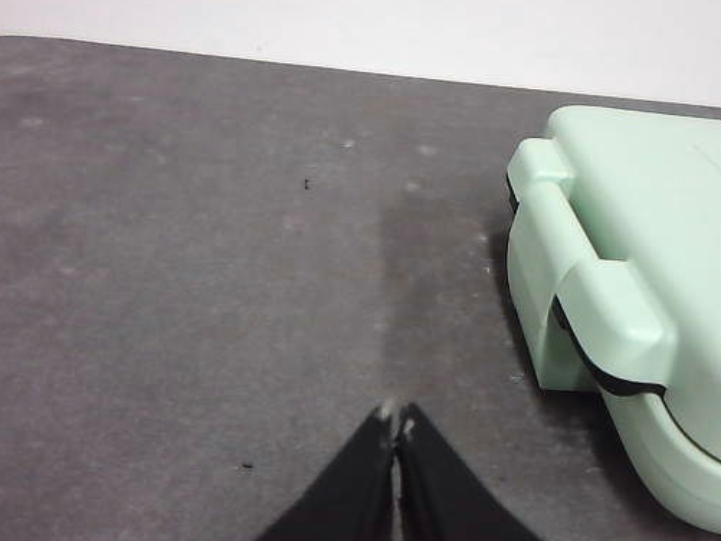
In this picture, how far from the camera is the flat griddle at (x=704, y=298)? [mm] Roughly is fine. Leave out the unit.
221
The point at (x=351, y=0) vs the point at (x=684, y=464): how much deeper into the scene is the first? [mm] Roughly is fine. Leave out the unit.
448
In three-dimensional space, how far apart are the point at (x=361, y=374) and the flat griddle at (x=704, y=298)? [mm] Roughly is fine. Leave out the unit.
149
